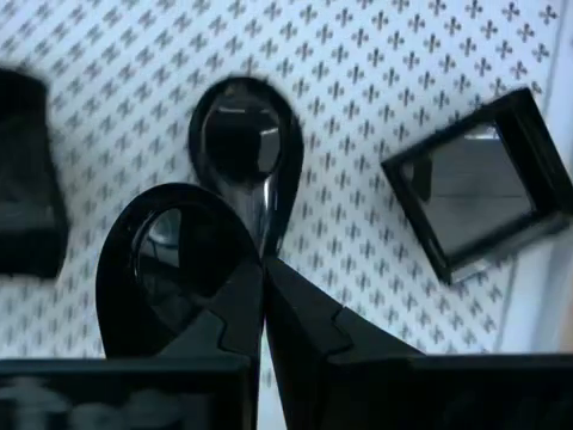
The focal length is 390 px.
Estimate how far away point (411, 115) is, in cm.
17.6
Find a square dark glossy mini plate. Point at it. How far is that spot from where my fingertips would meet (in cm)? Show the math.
Where the fingertips would meet: pixel (270, 279), depth ≈ 10.9 cm
Square dark glossy mini plate: pixel (480, 180), depth ≈ 16.4 cm
Forward = object depth − fingertip depth = 16.4 − 10.9 = 5.5 cm
Right of the fingertips ≈ 9.4 cm
Down from the fingertips ≈ -3.2 cm
Distance = √(forward² + right² + down²) = √(5.5² + 9.4² + (-3.2)²) = 11.4 cm
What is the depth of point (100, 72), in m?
0.180
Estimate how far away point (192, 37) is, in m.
0.176
